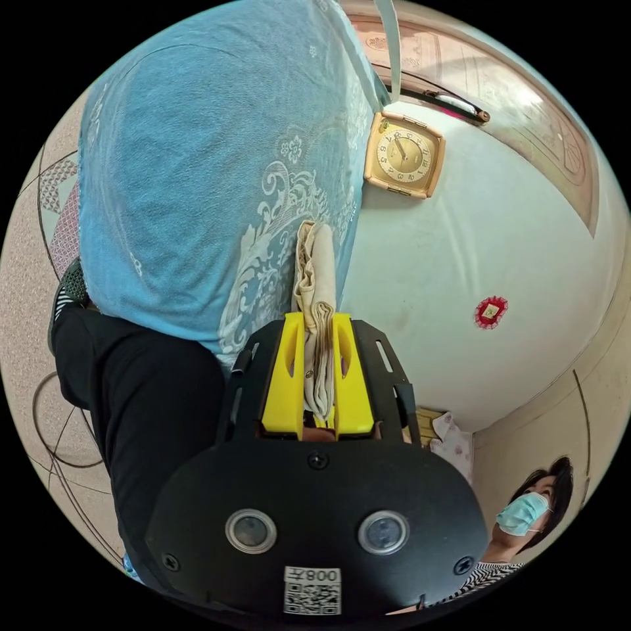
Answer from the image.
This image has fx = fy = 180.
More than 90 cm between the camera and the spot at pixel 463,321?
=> yes
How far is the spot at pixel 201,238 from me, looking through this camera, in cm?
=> Around 17.2 cm.
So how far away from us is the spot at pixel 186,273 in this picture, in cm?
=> 18.1 cm or so.
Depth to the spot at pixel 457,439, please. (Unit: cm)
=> Around 216.1 cm.
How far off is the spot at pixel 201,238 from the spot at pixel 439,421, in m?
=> My estimate is 3.390 m.
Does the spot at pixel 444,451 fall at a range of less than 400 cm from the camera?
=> yes
